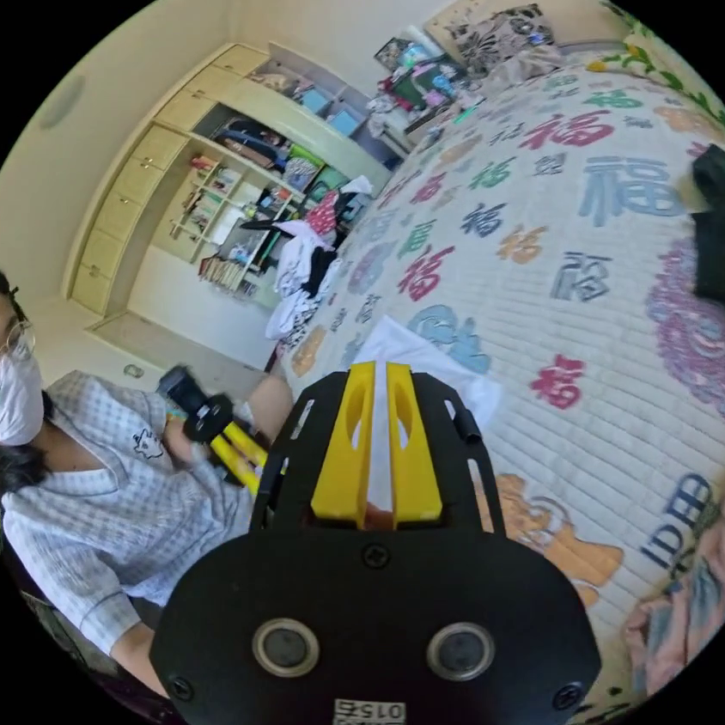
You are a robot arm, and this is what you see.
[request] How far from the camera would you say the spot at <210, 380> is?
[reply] 217.2 centimetres
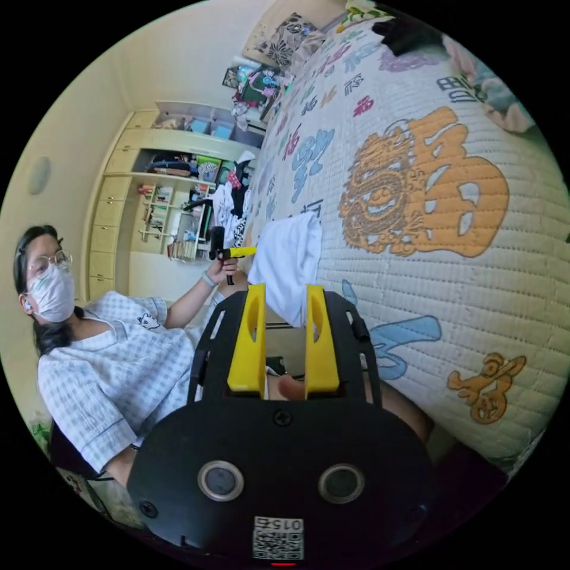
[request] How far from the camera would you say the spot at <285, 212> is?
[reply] 34.7 centimetres
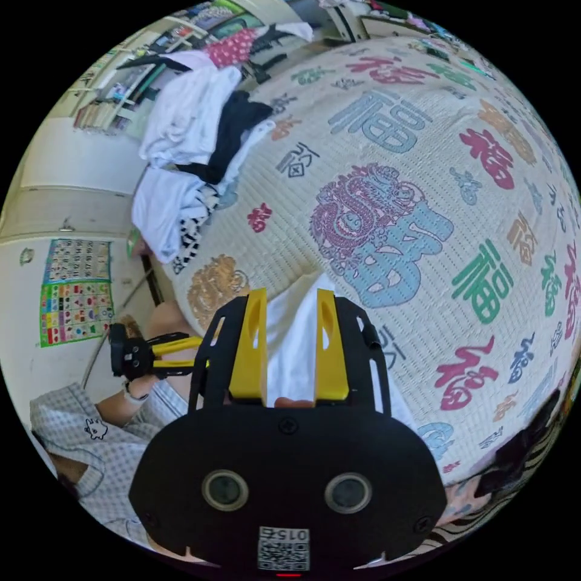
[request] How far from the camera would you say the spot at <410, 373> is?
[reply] 16.8 centimetres
